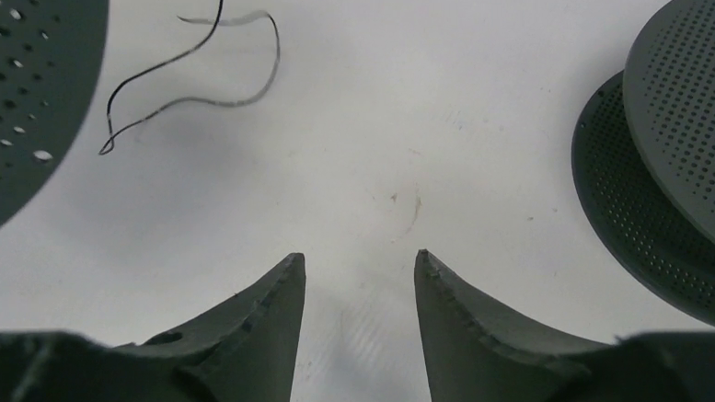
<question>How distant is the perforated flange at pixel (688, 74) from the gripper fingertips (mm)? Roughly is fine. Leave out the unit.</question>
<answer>199</answer>
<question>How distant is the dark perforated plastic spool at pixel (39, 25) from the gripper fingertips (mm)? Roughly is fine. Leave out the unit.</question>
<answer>113</answer>
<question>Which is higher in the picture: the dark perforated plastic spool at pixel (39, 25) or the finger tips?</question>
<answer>the dark perforated plastic spool at pixel (39, 25)</answer>
